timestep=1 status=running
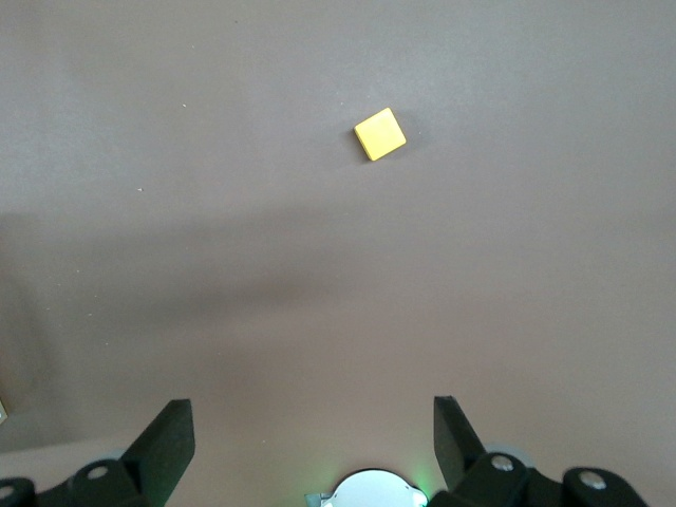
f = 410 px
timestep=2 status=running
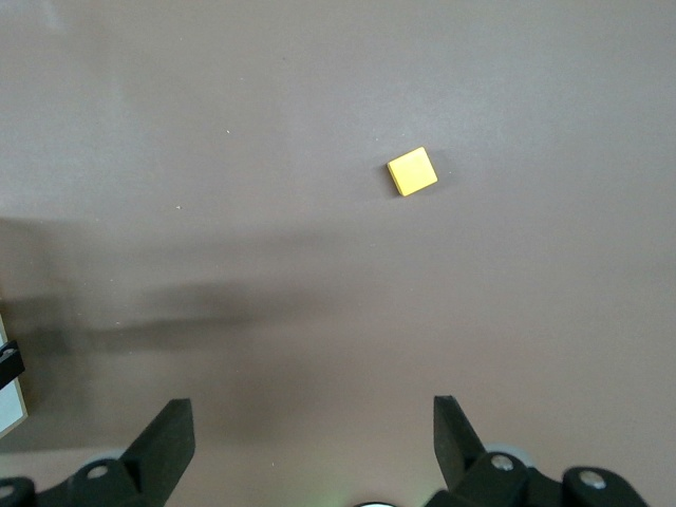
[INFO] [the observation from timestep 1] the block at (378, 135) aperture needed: 0.05 m
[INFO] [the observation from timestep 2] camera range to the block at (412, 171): 0.55 m
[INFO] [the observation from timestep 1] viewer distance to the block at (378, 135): 0.53 m
